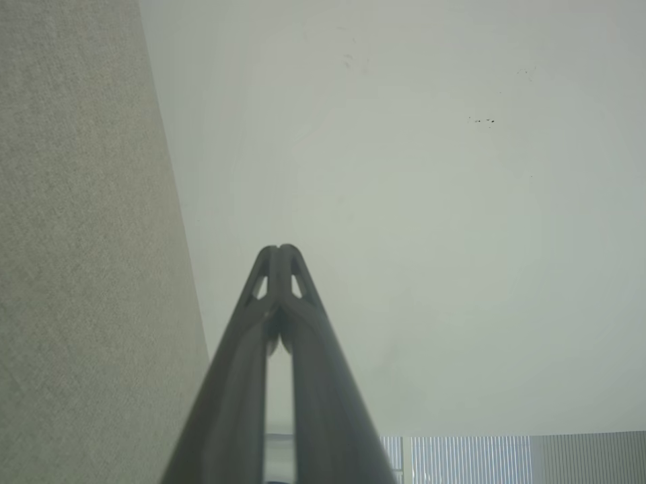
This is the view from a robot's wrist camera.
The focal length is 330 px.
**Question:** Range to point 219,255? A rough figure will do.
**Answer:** From where the picture was taken, point 219,255 is about 72 cm away.

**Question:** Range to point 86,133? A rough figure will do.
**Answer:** From where the picture was taken, point 86,133 is about 20 cm away.

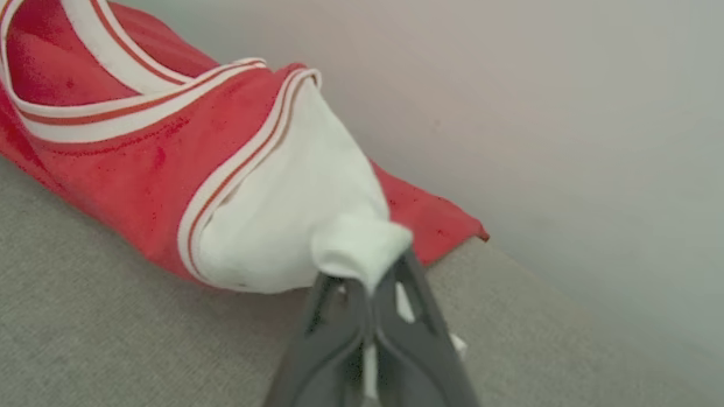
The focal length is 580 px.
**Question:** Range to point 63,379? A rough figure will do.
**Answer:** From where the picture was taken, point 63,379 is about 22 cm away.

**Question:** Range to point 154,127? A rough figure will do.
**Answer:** From where the picture was taken, point 154,127 is about 23 cm away.

